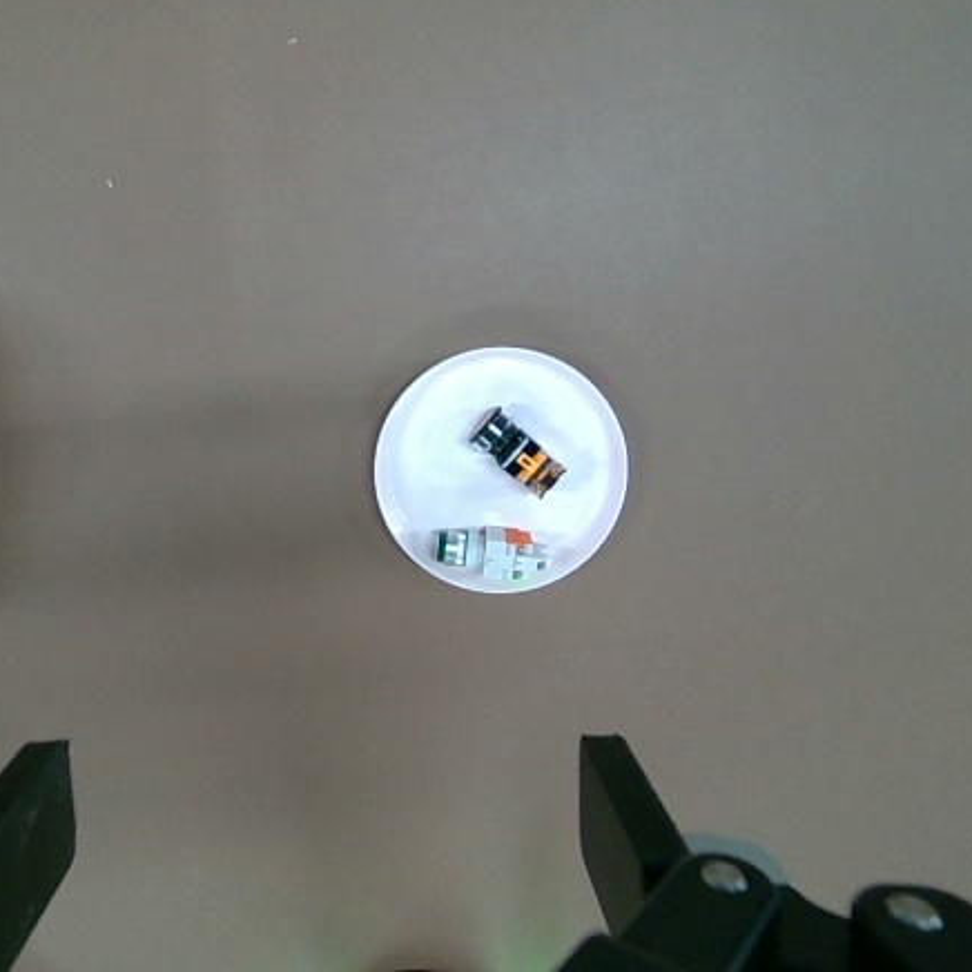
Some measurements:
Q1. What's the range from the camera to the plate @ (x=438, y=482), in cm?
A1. 65.1 centimeters

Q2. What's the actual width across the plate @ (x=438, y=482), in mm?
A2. 185 millimeters

